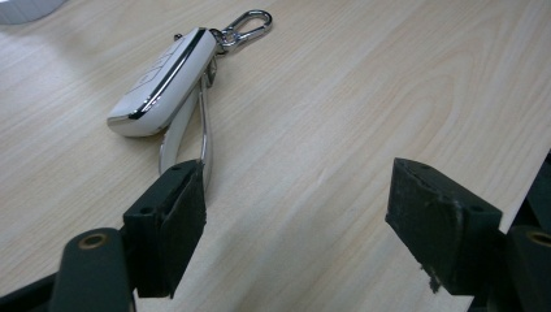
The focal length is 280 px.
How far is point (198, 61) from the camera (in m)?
0.143
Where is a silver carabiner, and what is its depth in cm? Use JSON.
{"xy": [230, 38], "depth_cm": 18.2}
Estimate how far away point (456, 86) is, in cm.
16.8
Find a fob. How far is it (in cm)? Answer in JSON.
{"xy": [144, 112], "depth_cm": 12.8}
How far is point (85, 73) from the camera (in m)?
0.172
